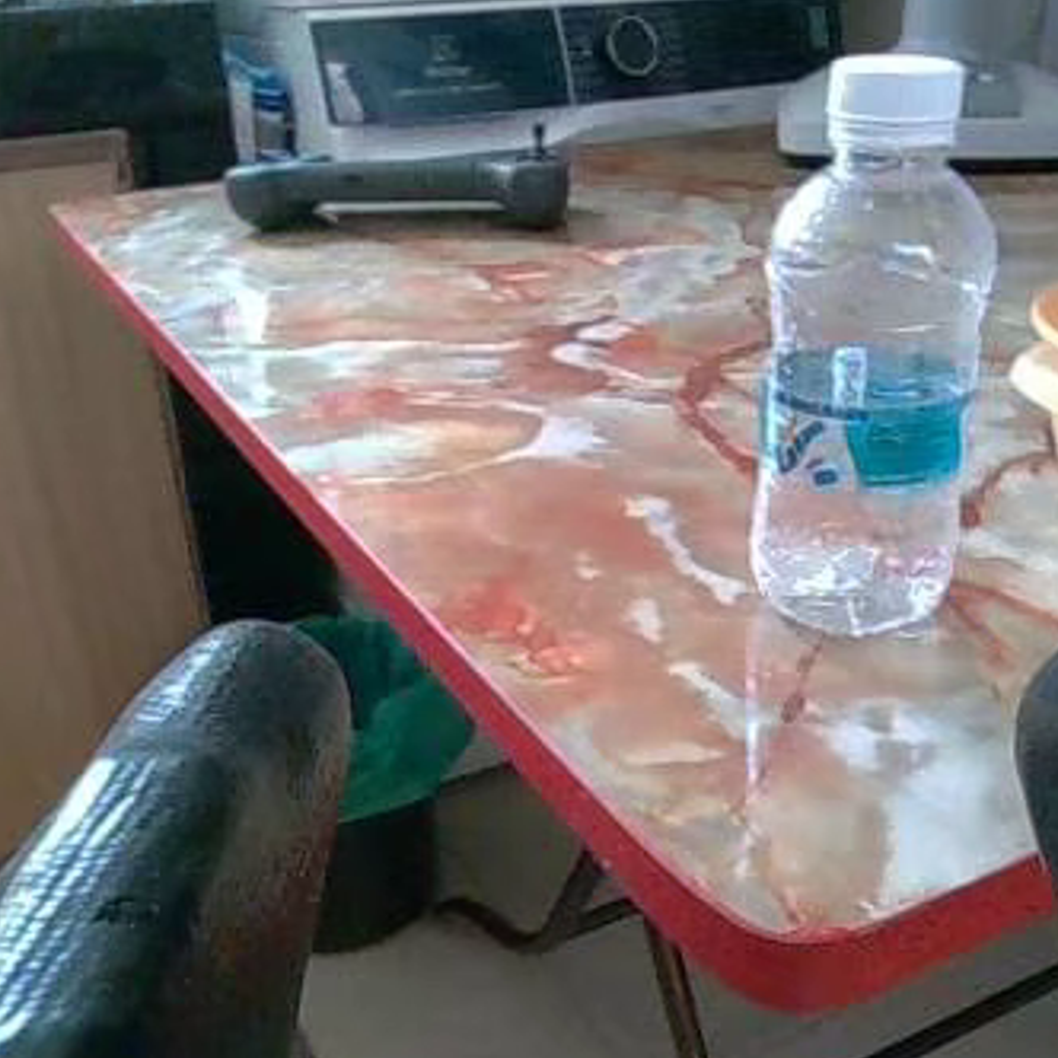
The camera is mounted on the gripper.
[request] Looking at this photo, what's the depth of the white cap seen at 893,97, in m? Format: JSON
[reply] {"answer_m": 0.289}
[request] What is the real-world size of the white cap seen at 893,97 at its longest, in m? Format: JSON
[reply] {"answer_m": 0.030}
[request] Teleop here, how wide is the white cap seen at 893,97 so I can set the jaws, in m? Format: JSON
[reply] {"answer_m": 0.021}
